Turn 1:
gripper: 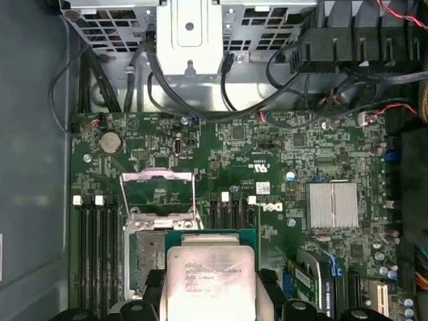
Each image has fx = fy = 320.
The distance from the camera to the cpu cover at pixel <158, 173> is 300 mm.
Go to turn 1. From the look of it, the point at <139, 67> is 325 mm from the camera.
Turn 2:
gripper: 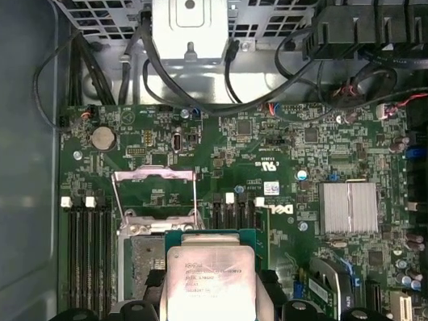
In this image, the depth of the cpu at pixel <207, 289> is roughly 151 mm.
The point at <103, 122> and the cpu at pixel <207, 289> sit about 184 mm from each other.
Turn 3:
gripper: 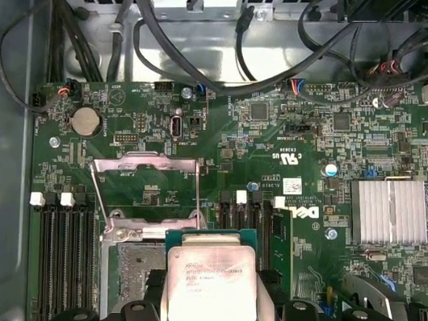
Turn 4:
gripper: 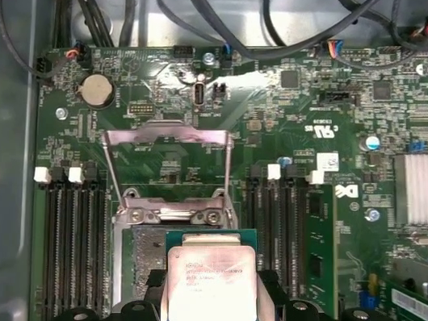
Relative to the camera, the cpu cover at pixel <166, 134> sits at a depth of 201 mm.
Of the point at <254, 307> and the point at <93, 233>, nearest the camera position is the point at <254, 307>.
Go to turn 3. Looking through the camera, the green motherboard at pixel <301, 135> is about 230 mm away.
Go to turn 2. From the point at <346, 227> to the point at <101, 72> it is 253 mm.
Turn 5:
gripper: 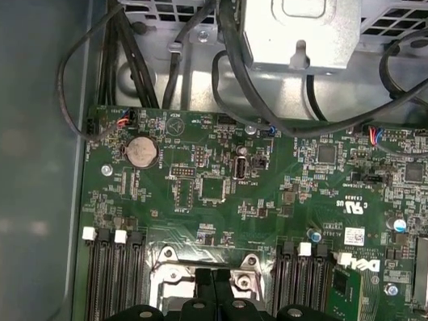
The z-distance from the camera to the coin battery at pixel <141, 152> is 208 mm.
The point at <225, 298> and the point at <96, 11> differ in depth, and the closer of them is the point at <225, 298>.
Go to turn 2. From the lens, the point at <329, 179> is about 281 mm away.
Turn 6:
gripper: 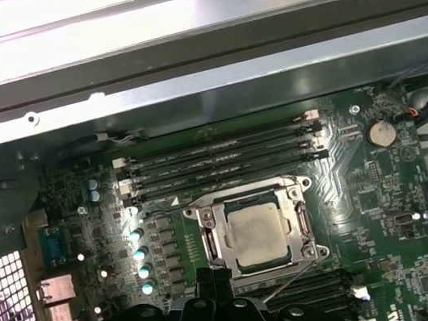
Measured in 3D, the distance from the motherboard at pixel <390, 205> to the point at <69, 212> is 253 mm.
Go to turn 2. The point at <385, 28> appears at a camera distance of 216 mm.
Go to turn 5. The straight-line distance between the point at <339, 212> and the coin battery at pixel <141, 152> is 137 mm.
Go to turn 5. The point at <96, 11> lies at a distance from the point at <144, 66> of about 48 mm.
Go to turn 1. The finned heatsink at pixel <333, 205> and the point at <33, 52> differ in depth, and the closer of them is the point at <33, 52>.
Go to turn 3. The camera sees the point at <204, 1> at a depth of 151 mm.
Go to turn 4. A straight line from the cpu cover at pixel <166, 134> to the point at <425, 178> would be 156 mm long.
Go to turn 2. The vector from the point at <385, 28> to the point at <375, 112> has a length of 90 mm.
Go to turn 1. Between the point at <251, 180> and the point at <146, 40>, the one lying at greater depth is the point at <251, 180>.
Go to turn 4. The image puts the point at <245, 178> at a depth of 201 mm.
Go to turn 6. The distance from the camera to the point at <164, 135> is 243 mm.
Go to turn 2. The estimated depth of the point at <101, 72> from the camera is 289 mm.
